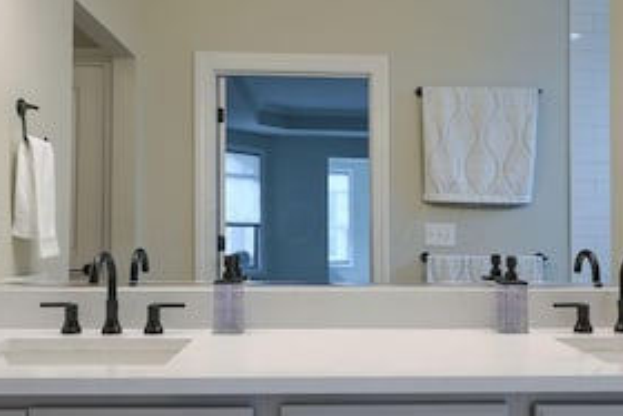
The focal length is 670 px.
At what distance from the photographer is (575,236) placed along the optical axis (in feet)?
6.00

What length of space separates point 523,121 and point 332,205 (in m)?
0.58

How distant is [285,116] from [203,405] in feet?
2.91

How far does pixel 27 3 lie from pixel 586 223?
1647 mm

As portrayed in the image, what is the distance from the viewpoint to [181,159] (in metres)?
1.86

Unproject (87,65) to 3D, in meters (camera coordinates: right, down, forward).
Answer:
(-0.61, -0.39, 1.89)

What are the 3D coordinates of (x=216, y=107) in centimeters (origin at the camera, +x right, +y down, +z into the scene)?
(-26, -27, 187)

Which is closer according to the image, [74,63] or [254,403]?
[254,403]

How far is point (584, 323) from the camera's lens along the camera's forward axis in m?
1.73

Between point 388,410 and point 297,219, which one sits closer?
point 388,410

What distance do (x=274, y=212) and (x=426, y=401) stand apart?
2.50ft

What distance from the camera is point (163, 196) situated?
1857 millimetres

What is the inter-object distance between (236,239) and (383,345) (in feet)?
1.76

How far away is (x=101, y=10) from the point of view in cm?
189

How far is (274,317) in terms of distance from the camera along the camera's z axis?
1.81m

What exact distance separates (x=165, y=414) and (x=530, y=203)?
1.14 metres

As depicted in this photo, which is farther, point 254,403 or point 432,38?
point 432,38

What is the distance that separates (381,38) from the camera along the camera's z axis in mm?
1868

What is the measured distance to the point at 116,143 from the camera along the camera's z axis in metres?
1.88

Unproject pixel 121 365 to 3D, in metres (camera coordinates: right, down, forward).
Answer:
(-0.45, 0.38, 1.62)

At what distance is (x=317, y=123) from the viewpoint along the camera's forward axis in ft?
6.13
